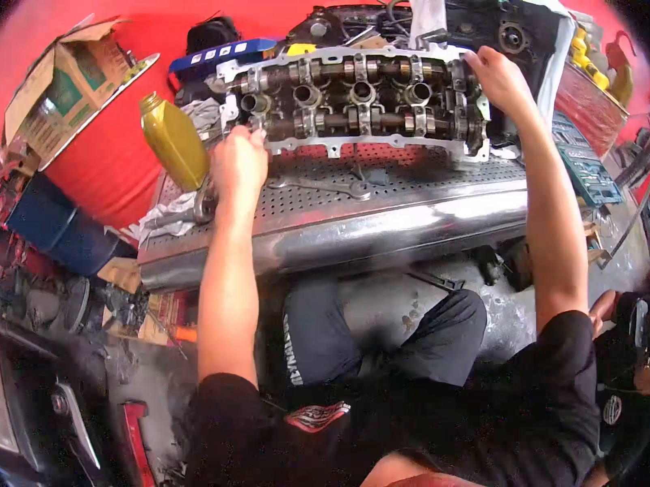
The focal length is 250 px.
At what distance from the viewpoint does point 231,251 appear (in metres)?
0.306

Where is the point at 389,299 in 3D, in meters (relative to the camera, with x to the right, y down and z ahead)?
(0.252, 0.216, 0.932)

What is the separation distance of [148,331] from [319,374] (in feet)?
2.363

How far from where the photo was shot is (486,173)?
423mm

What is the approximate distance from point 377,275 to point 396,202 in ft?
1.829

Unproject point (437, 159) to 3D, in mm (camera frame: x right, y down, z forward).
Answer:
(234, -174, 463)

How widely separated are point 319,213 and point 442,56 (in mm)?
343

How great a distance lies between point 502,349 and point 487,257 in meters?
0.388

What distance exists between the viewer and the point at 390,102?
0.358 meters

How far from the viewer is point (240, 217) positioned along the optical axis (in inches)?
12.05

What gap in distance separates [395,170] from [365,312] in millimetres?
631

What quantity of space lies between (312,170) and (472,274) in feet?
2.719

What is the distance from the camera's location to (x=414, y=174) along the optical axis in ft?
1.439

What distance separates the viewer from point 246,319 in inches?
12.50

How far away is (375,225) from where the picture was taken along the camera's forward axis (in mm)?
402

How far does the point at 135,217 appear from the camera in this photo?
0.627 metres

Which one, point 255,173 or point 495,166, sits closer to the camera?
point 255,173

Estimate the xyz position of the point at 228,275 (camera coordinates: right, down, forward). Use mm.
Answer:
(-125, 41, 305)

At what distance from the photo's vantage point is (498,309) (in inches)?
33.56
